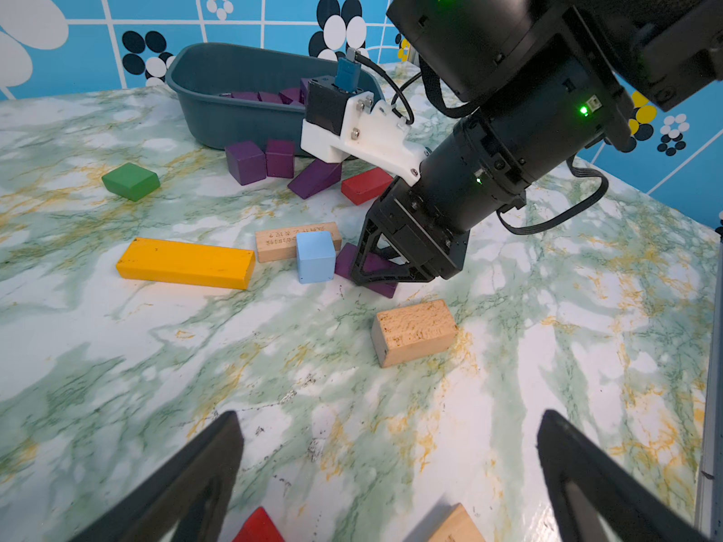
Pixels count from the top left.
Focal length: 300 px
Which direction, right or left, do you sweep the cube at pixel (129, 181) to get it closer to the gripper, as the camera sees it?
right
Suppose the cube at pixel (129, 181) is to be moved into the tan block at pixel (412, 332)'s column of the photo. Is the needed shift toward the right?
yes
